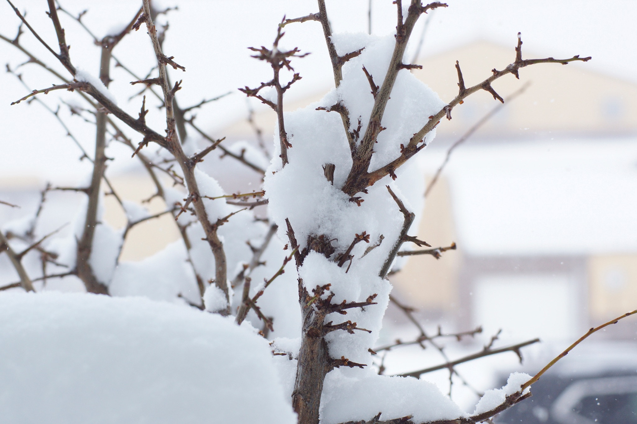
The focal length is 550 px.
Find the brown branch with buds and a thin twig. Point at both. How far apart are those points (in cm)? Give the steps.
Brown branch with buds: at (418, 137), depth ≈ 37.5 cm
Thin twig: at (471, 358), depth ≈ 58.2 cm
Difference in the image plane ≈ 22.8 cm
Depth difference = 58.2 - 37.5 = 20.7 cm
Straight-line distance = √(difference in the image plane² + depth difference²) = √(22.8² + 20.7²) = 30.8 cm
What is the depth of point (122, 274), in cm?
70.8
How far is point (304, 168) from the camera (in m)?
0.402
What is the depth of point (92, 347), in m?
0.314
